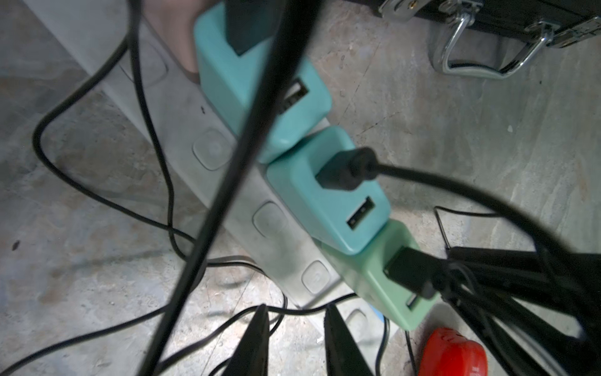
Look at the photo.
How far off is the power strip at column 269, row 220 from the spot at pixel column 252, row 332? About 4.8 centimetres
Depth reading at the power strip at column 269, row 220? About 10.9 centimetres
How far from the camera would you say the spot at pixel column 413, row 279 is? About 7.0 centimetres
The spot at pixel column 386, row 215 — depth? About 8.0 centimetres
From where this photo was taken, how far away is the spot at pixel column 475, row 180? About 20.7 centimetres
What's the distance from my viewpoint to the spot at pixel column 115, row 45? About 8.7 centimetres
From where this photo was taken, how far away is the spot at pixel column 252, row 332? About 7.4 centimetres
